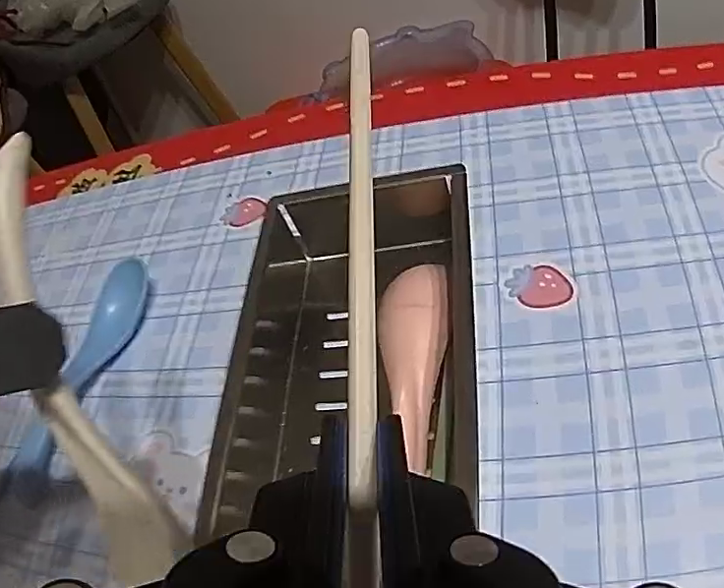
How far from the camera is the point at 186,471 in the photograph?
25.6 centimetres

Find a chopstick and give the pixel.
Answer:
(362,232)

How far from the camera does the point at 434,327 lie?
247 mm

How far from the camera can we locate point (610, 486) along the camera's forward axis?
199 millimetres

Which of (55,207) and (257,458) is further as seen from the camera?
(55,207)

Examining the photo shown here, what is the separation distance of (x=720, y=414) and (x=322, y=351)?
0.17 metres

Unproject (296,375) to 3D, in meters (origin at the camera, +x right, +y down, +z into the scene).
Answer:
(-0.029, 0.036, 0.269)

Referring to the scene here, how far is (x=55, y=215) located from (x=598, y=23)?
1.03 metres

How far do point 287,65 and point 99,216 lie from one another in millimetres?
849

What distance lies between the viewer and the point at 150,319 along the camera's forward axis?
32.3 centimetres

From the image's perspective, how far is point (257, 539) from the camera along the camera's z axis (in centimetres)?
8.2

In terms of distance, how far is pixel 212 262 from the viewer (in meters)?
0.34

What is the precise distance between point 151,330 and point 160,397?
0.151 feet

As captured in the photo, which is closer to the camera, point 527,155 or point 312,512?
point 312,512

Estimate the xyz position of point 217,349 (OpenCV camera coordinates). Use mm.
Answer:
(-72, 28, 295)

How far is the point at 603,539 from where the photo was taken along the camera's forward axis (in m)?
0.19

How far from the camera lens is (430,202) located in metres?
0.28

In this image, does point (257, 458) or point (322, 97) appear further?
point (322, 97)
